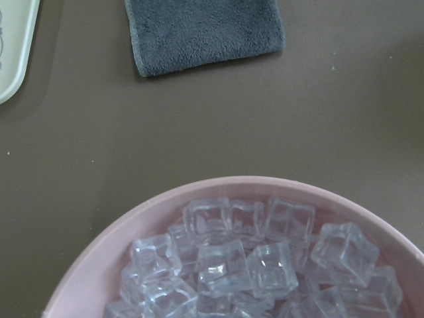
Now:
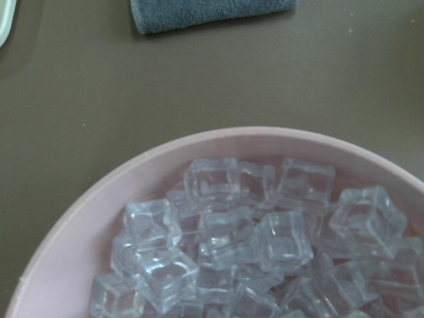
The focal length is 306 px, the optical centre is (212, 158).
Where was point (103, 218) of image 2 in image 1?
[113, 254]
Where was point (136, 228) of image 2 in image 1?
[141, 262]
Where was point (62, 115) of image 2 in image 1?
[73, 152]
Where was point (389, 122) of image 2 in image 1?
[371, 151]
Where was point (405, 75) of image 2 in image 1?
[385, 107]
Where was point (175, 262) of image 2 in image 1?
[177, 290]
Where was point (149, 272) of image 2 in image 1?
[153, 301]
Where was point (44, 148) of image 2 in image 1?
[57, 183]
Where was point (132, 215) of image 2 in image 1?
[138, 250]
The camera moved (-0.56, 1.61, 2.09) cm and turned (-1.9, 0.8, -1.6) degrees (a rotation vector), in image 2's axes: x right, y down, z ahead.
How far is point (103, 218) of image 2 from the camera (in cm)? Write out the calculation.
Match in image 1: (113, 254)
Lens distortion: small
Corrected for the turn = (113, 254) rotated by (1.9, -0.8, 1.6) degrees = (107, 241)
Parallax in y = 241 − 218 = 23 px
Pixels from centre = 241 − 158 = 83 px
Depth = (focal length × move down − pixels from centre × move ahead) ÷ parallax = (306 × 1.61 − 83 × 2.09) ÷ 23 = (492.66 − 173.47) ÷ 23 = 319.19 ÷ 23 = 13.9 cm
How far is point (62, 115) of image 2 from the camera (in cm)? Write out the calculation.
Match in image 1: (73, 152)
Lens distortion: small
Corrected for the turn = (73, 152) rotated by (1.9, -0.8, 1.6) degrees = (68, 138)
Parallax in y = 138 − 115 = 23 px
Pixels from centre = 138 − 158 = -20 px
Depth = (focal length × move down − pixels from centre × move ahead) ÷ parallax = (306 × 1.61 − (-20) × 2.09) ÷ 23 = (492.66 − (-41.8)) ÷ 23 = 534.46 ÷ 23 = 23.2 cm
